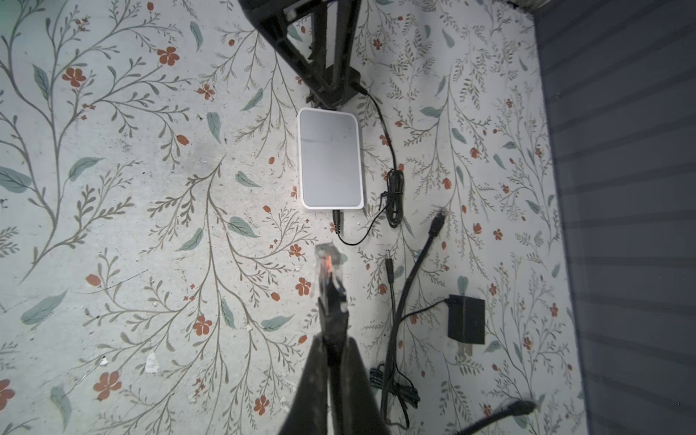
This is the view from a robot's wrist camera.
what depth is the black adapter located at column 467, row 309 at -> 289 mm.
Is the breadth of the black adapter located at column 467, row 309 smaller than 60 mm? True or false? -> True.
